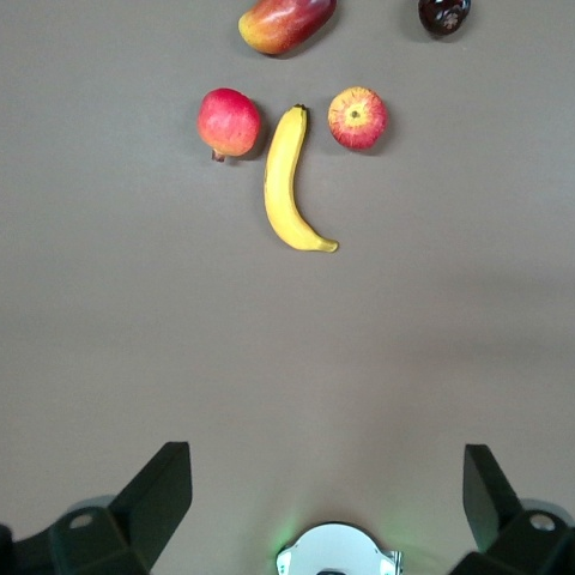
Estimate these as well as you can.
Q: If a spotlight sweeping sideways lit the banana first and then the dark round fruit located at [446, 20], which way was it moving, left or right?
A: Right
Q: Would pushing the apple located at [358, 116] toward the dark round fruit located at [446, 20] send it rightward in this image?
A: Yes
